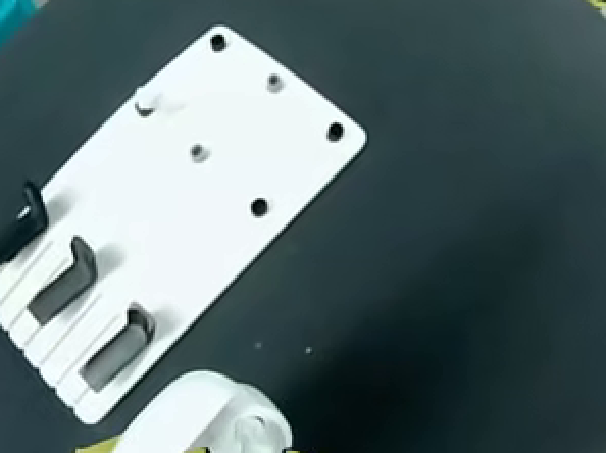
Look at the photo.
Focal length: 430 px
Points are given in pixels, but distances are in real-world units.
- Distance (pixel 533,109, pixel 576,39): 0.144 m
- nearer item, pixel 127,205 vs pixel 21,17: Pixel 127,205
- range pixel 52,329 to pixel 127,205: 0.109 m
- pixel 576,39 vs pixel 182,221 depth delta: 0.086 m
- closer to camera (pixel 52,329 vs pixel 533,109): Pixel 52,329
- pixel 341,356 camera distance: 0.290 m
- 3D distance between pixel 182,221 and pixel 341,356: 0.147 m
